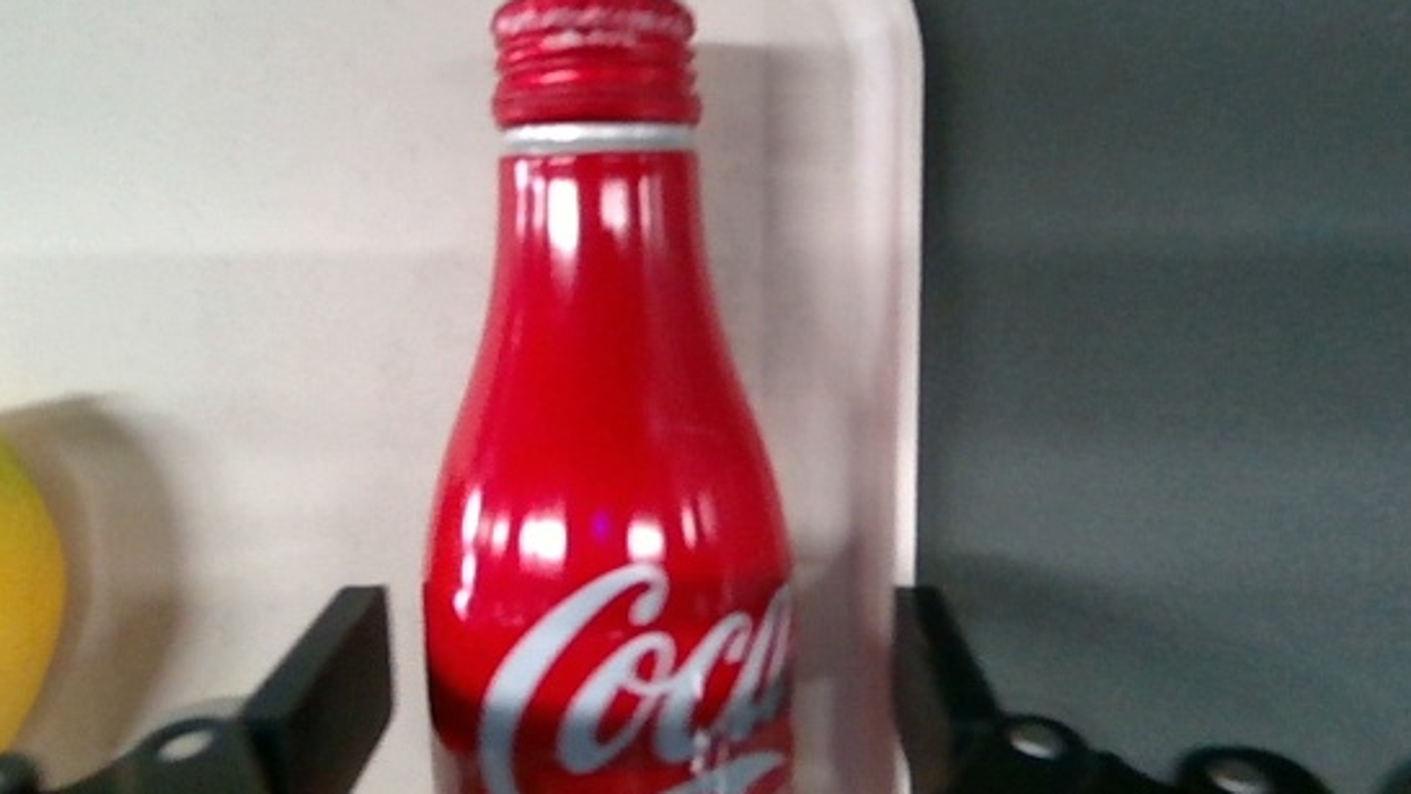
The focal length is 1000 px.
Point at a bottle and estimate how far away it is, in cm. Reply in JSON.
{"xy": [608, 598], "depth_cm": 11.7}
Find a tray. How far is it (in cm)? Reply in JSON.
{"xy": [177, 143], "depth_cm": 17.3}
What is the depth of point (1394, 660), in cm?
16.9
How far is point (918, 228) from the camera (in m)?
0.164
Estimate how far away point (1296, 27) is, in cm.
16.4
